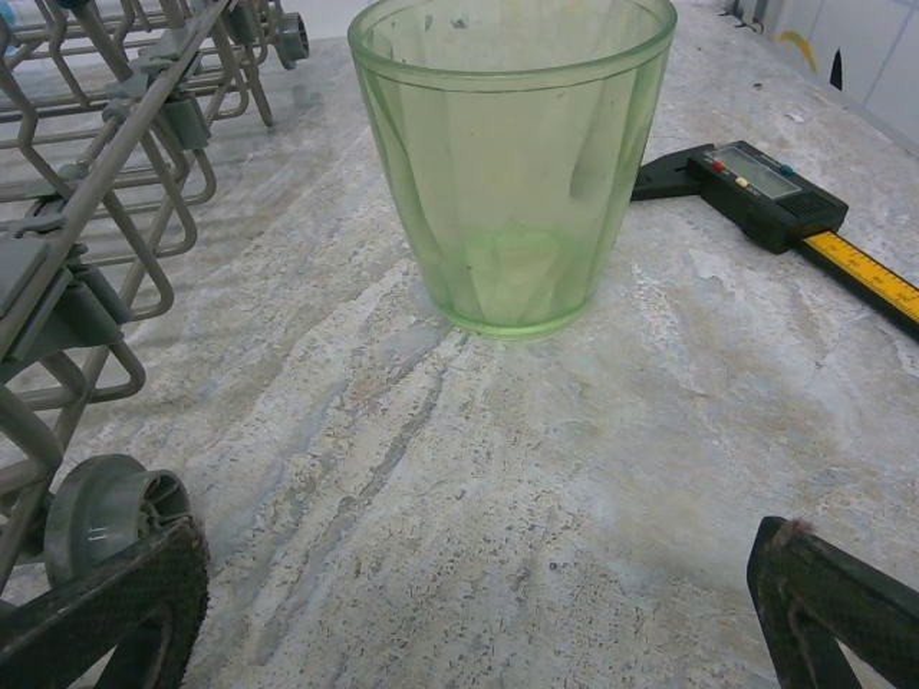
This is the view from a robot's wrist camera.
- jaw tips to the caliper near (x=783, y=201) forward along the gripper's axis: 143 mm
- the caliper near (x=783, y=201) L/R of the gripper: Right
- in-hand camera vertical offset from the gripper axis to the caliper near (x=783, y=201): Up: 30 mm
